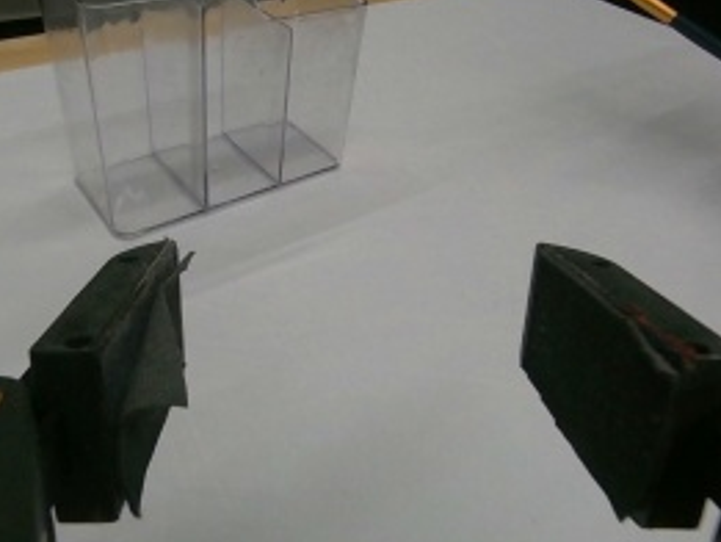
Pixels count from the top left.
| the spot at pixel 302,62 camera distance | 257 millimetres |
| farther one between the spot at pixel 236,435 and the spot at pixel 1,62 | the spot at pixel 1,62 |
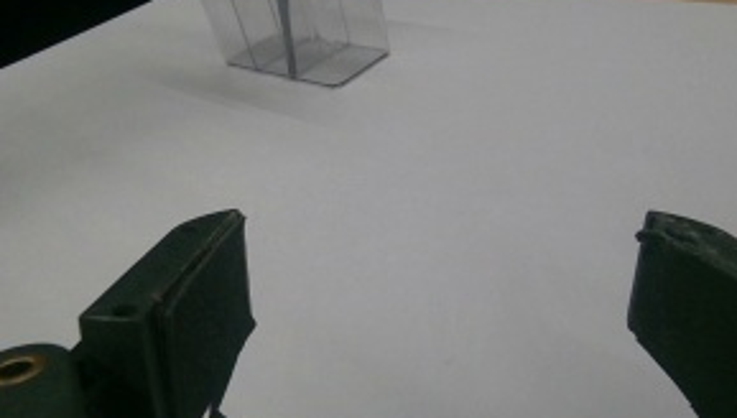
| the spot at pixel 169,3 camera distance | 603 millimetres |
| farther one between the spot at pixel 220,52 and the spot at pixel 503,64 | the spot at pixel 220,52 |
